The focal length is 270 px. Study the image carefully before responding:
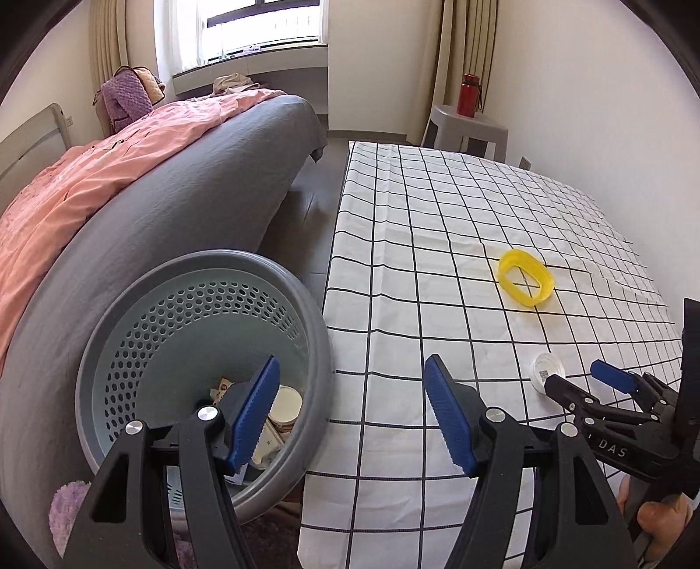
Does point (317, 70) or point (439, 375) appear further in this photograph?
point (317, 70)

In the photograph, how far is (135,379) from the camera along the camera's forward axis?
0.23 metres

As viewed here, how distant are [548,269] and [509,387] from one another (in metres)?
0.19

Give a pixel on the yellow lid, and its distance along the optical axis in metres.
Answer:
(526,276), 0.278 metres

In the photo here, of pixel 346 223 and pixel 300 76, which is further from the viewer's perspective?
pixel 300 76

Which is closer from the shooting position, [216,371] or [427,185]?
[216,371]

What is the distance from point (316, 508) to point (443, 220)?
347mm

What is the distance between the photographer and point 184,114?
59.3 centimetres

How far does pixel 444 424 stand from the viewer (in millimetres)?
84

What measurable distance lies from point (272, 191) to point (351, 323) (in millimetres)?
617

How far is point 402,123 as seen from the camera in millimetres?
1680

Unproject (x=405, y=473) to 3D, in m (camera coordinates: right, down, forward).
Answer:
(0.037, 0.126, 0.146)

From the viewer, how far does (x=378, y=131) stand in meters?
1.76

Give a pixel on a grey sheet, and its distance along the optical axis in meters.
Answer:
[174,210], 0.358 meters

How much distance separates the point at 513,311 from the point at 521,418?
0.376ft

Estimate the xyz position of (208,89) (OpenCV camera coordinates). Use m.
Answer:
(-1.195, -1.682, 1.606)

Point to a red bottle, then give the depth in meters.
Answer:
(468, 93), 0.770 meters

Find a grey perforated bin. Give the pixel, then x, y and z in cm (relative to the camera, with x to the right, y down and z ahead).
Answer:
(131, 350), at (-25.9, 7.3, 23.3)

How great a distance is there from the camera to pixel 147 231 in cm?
31.0

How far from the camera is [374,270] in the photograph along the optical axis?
0.883 ft

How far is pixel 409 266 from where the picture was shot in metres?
0.28
